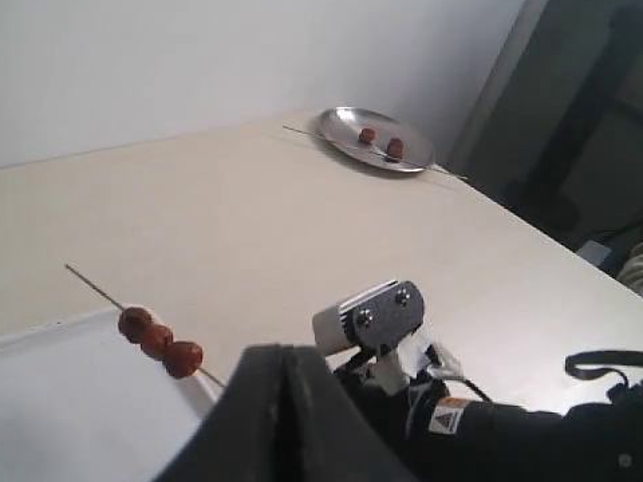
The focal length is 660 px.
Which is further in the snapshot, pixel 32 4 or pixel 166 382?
pixel 32 4

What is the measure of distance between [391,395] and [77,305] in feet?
1.066

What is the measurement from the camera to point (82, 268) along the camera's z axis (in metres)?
0.639

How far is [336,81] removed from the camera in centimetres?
109.5

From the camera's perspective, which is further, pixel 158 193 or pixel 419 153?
pixel 419 153

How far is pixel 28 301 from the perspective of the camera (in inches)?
23.02

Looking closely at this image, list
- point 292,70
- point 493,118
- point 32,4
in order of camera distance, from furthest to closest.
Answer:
point 493,118 → point 292,70 → point 32,4

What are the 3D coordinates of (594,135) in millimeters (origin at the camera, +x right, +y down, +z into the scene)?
(919, -358, 2298)

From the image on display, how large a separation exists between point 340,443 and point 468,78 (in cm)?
145.4

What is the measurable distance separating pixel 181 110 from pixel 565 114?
176.9 centimetres

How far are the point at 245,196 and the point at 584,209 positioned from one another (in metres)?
1.913

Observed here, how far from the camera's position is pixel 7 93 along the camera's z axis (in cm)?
67.2

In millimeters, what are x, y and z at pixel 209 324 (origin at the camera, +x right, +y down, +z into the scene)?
(-108, 81, 633)

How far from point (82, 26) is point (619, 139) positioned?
2015mm

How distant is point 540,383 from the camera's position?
71.3 centimetres

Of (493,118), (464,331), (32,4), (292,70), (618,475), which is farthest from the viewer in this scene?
(493,118)

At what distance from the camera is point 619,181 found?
2332 millimetres

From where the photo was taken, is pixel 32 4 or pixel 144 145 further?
pixel 144 145

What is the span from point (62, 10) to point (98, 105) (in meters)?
0.133

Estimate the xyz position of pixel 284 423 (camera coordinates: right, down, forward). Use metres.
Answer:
(-0.006, 0.027, 0.100)

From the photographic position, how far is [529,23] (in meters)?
1.448

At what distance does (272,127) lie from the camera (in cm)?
100.4

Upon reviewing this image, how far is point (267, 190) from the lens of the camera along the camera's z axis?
856 millimetres
